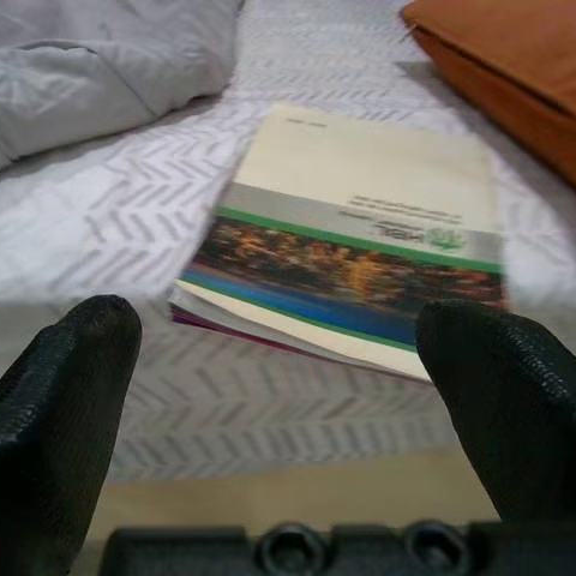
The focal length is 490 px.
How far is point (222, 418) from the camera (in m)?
0.36
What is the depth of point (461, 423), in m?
0.09
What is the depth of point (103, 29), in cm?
62.1
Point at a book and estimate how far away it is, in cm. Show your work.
Pixel: (351, 222)
Edges: (216, 209), (501, 270)
Span in pixels = sqrt((501 - 216)^2 + (270 - 209)^2) = 291 px
True span ≈ 19.8 cm
Distance from the camera = focal length * true span / span in pixels = 490 * 19.8 / 291 = 33.3 cm
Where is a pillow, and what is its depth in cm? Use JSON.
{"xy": [545, 65], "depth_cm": 38.3}
